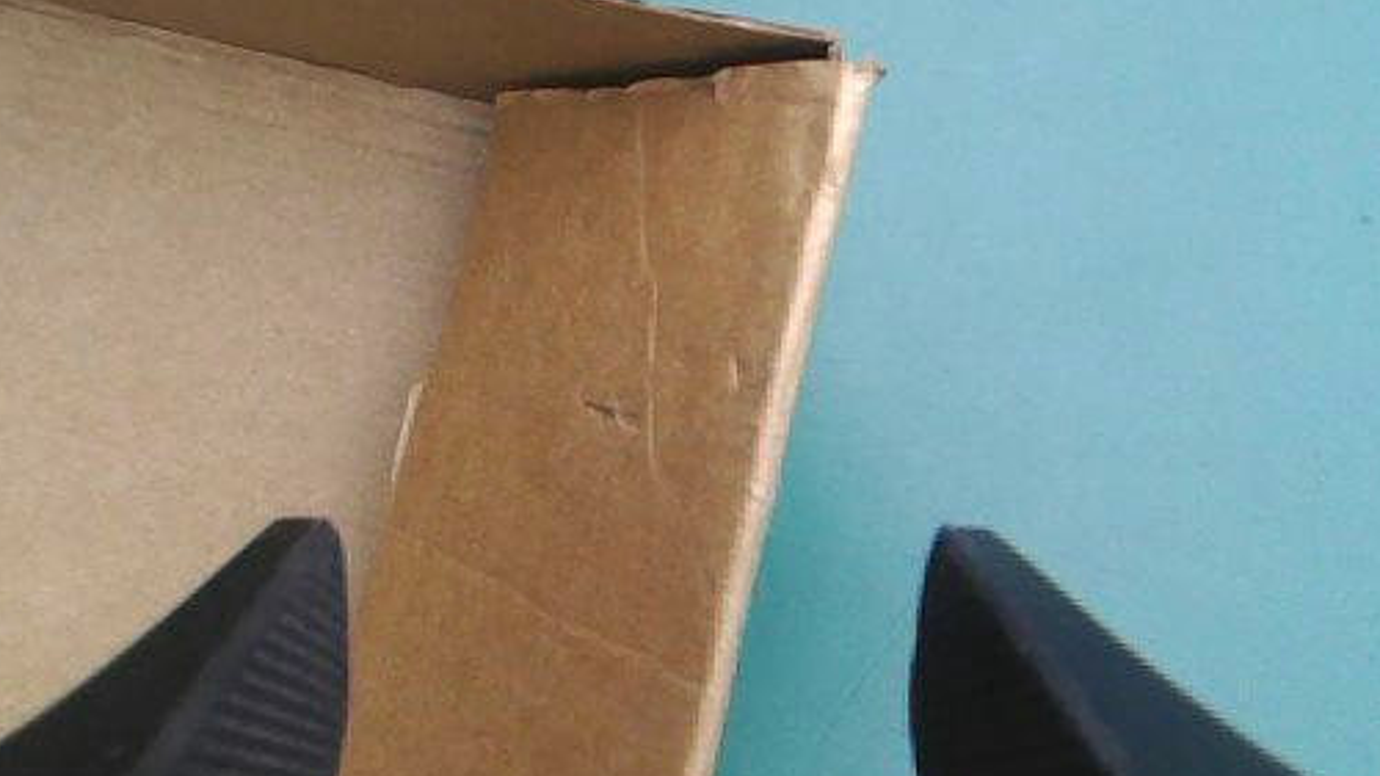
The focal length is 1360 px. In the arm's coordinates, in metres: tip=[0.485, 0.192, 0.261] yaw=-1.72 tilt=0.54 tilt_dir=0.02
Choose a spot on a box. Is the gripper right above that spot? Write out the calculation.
Box: pixel (172, 227)
Where the gripper would land: (672, 574)
Offset right in the image ≈ -0.113 m
Offset up in the image ≈ 0.067 m
Image right, in the arm's axes = (cos(yaw), sin(yaw)) = (cos(-1.72), sin(-1.72)) = (-0.149, -0.989)
Image up, in the arm's axes = (-sin(yaw), cos(yaw)) = (0.989, -0.149)
Move = offset right × image right + offset up × image up = -0.113 × (-0.149, -0.989) + 0.067 × (0.989, -0.149) = (0.083, 0.102) m
Goal = tip + move = (0.485, 0.192) + (0.083, 0.102) = (0.568, 0.294) m
Length of the move = √(0.083² + 0.102²) = 0.132 m
Lined up (within 0.02 m)? 0.132 ≥ 0.02, so no
